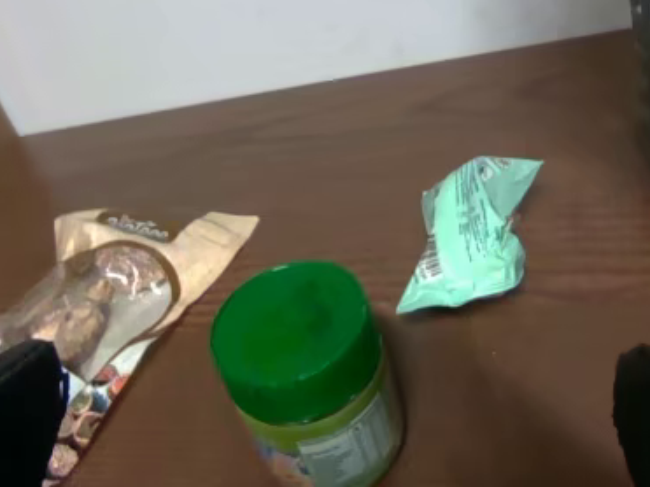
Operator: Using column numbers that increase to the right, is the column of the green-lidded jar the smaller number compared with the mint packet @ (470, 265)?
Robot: yes
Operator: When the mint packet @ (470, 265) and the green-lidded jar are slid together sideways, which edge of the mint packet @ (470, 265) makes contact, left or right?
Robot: left
